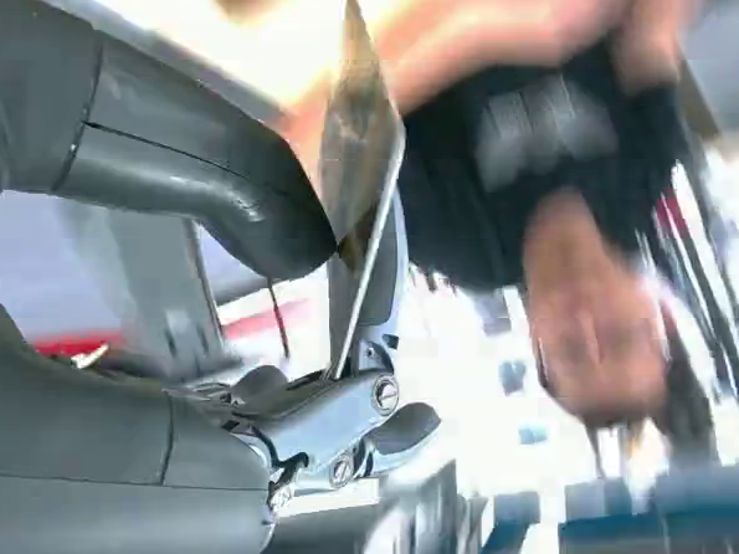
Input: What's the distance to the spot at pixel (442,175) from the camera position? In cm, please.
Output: Estimated at 79 centimetres.
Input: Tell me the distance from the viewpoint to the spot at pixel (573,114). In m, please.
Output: The spot at pixel (573,114) sits about 0.79 metres away.
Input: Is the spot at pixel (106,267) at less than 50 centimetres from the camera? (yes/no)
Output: no
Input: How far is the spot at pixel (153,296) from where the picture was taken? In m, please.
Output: 1.23 metres.
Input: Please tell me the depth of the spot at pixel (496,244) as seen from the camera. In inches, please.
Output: About 32 inches from the camera.
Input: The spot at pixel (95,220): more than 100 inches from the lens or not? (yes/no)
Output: no
